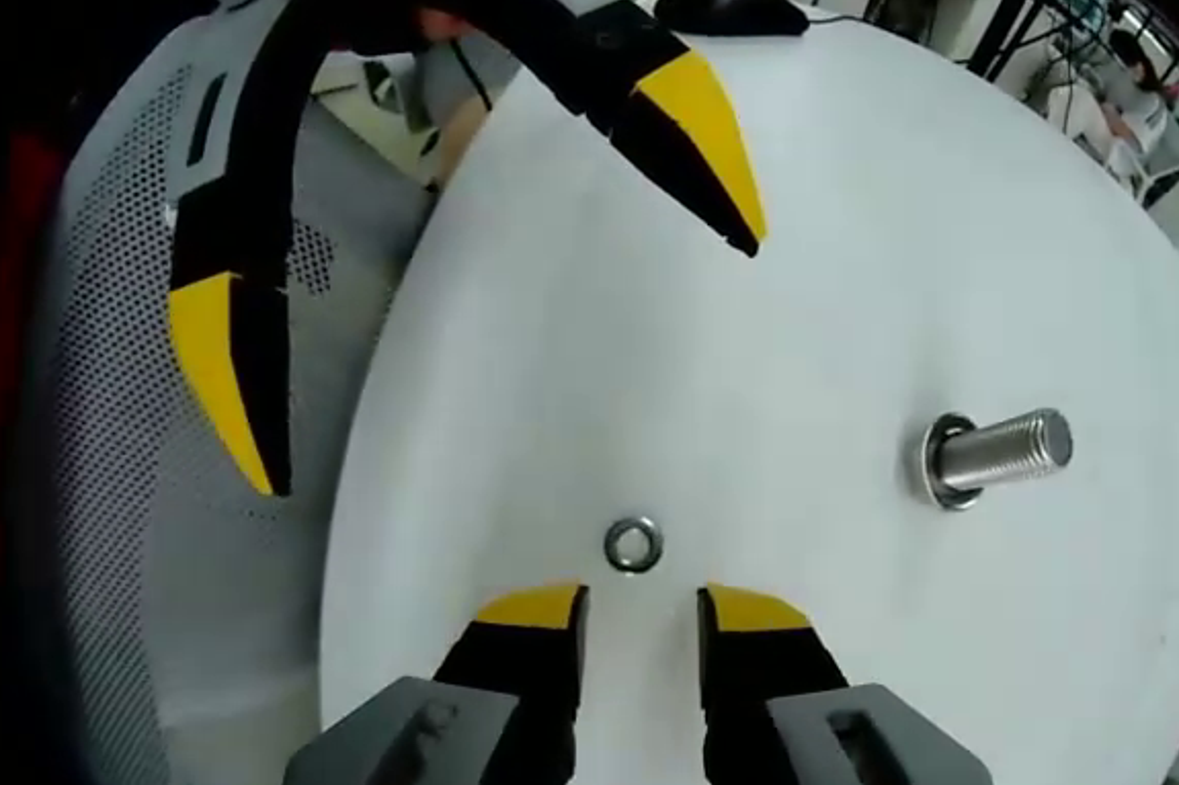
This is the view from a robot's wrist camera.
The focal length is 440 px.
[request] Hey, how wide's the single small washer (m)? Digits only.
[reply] 0.020
